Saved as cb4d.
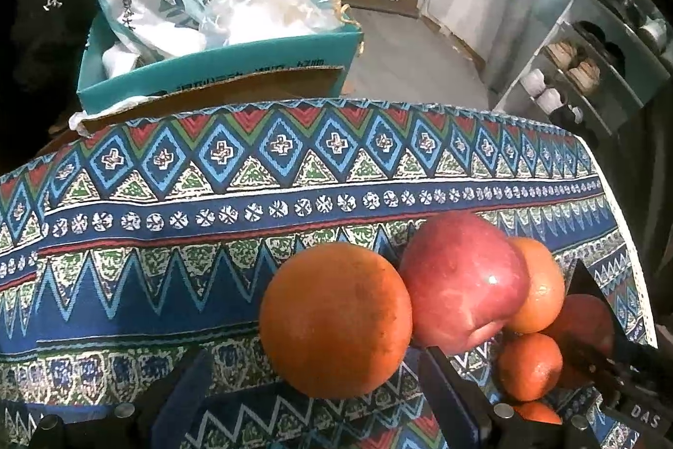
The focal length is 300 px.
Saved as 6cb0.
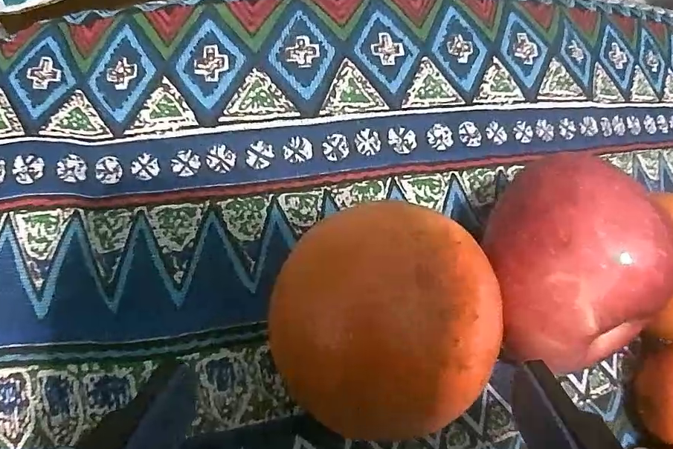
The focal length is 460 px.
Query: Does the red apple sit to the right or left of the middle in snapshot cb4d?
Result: right
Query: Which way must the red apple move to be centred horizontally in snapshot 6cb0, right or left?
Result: left
